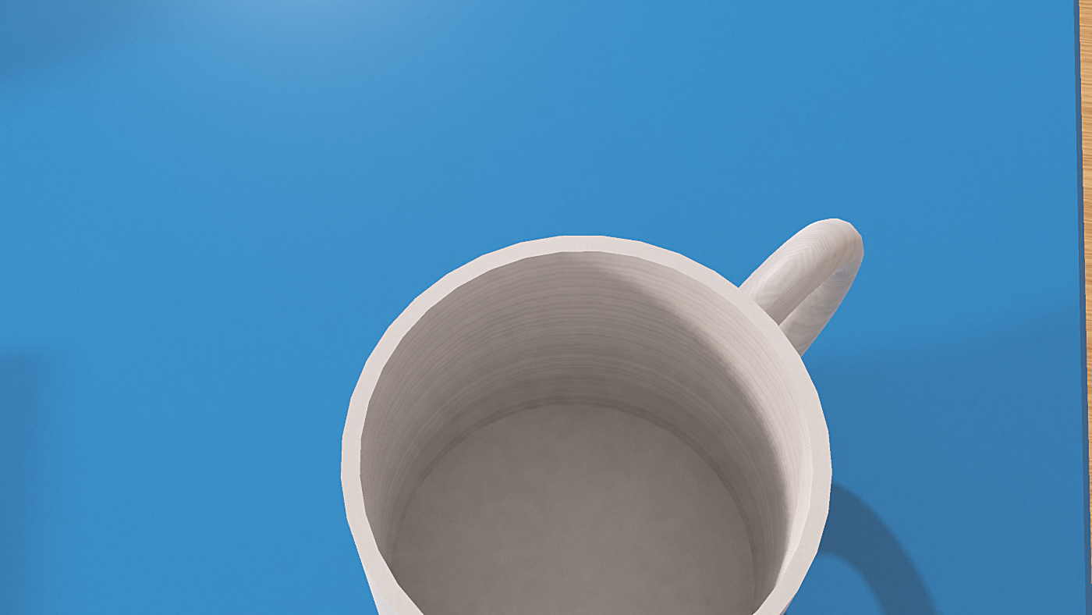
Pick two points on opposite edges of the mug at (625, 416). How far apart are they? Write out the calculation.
True span ≈ 7.7 cm
Endpoints: (347, 416), (824, 416)
Span in pixels = 824 - 347 = 477 px
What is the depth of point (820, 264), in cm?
28.9
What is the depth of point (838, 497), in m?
0.341
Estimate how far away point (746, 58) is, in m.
0.385
